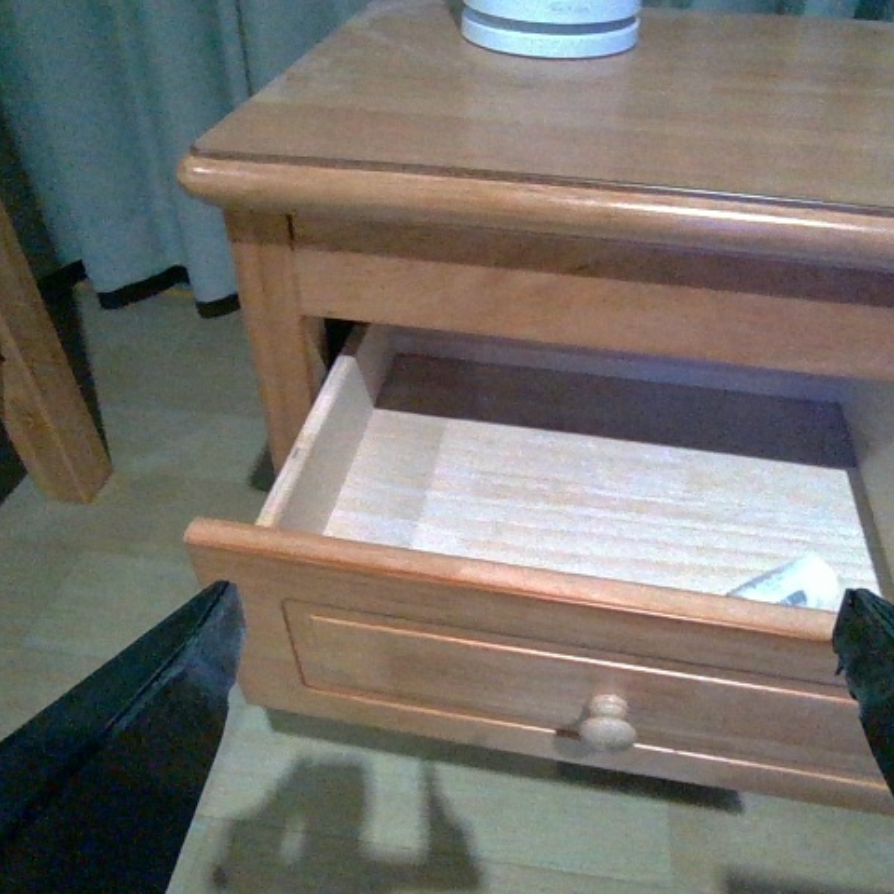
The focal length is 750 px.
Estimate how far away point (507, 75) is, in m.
0.498
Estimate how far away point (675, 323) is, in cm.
38.6
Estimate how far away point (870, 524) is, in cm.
47.2
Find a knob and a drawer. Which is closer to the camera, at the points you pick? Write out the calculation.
Knob: pixel (608, 731), depth ≈ 32.8 cm
Drawer: pixel (500, 541), depth ≈ 46.7 cm
Comparison: 32.8 < 46.7
Closer: knob
